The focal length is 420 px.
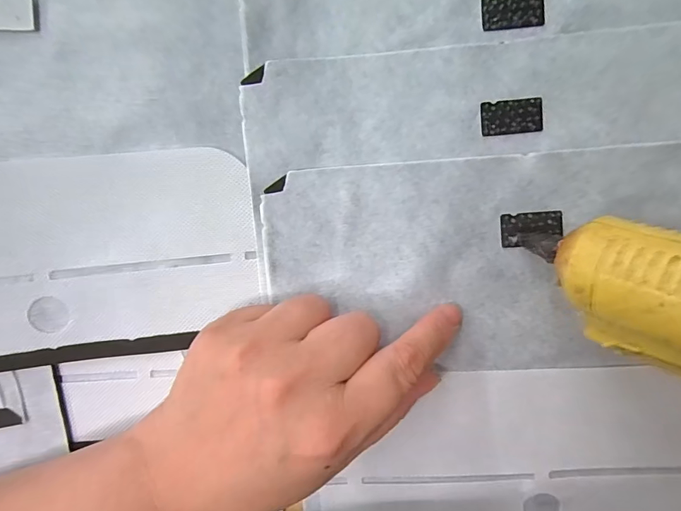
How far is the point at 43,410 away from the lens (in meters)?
0.21

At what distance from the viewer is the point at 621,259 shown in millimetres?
155

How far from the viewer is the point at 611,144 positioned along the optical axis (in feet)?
0.67

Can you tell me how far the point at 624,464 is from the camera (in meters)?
0.22

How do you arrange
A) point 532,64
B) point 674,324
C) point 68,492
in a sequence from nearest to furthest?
point 674,324
point 68,492
point 532,64

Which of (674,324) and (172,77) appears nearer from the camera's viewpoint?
(674,324)

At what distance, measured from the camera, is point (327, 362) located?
16.8 centimetres

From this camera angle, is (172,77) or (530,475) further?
(530,475)

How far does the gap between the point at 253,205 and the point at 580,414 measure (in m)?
0.19

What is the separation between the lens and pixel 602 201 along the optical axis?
205 millimetres

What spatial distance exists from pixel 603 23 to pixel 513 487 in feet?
0.75

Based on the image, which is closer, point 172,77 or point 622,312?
point 622,312

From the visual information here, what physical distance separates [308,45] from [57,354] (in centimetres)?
19.6

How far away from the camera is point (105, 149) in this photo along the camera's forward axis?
193mm

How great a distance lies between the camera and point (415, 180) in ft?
0.68

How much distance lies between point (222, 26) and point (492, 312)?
188 mm

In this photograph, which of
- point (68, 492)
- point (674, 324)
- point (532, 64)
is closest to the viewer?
point (674, 324)

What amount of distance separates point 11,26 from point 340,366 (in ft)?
0.67

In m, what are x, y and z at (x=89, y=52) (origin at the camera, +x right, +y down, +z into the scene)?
(-0.115, -0.093, 0.183)

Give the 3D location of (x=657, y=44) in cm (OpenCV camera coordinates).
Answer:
(14.9, -10.0, 20.2)

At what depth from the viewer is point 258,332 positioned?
0.576ft

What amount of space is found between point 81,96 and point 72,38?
0.085 ft

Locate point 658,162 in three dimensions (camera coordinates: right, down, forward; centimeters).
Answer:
(14.8, -4.4, 20.4)
